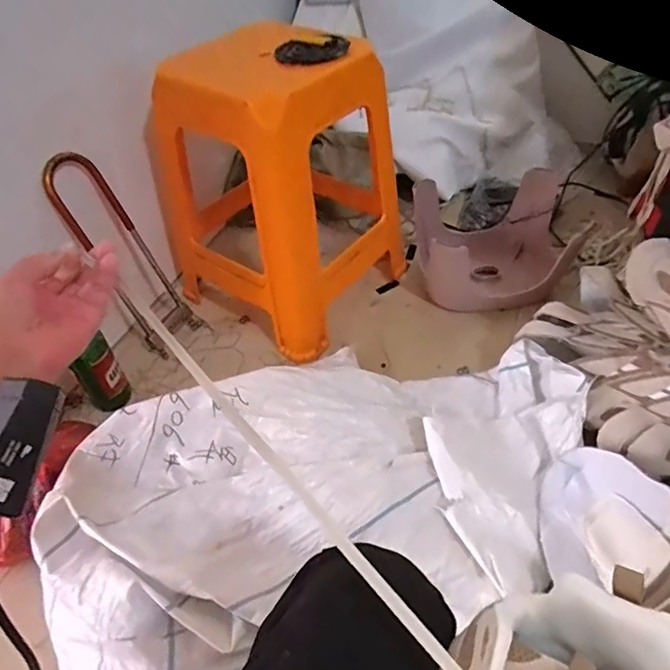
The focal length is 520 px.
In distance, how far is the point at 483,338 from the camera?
3.322 ft

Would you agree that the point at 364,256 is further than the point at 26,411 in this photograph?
Yes

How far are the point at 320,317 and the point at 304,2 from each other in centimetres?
88.1

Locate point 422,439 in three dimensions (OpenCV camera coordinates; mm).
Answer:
(130, 155, 779)

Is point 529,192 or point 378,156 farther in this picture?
point 529,192

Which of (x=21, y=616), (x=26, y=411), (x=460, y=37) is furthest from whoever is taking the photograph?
(x=460, y=37)

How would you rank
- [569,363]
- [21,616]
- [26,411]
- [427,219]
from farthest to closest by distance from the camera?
[427,219], [569,363], [21,616], [26,411]

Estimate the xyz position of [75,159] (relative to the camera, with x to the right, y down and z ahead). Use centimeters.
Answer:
(-42.0, -28.5, 84.7)

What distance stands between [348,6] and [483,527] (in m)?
1.29

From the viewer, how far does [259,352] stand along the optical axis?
40.70 inches

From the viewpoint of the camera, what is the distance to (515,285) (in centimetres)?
112.2

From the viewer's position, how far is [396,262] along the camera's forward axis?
3.641 ft

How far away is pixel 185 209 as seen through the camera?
40.64 inches

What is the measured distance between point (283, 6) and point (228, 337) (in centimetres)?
104.3

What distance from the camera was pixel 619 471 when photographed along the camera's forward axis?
2.276 ft

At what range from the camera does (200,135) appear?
97.8cm

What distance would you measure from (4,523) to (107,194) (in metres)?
0.57

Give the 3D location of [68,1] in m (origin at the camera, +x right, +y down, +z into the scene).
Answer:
(-0.383, -0.480, 0.753)

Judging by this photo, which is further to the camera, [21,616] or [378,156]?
[378,156]

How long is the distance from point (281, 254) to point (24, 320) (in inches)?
21.48

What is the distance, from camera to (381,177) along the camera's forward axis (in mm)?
984

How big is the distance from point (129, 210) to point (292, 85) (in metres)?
0.49

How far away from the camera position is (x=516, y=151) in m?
1.31
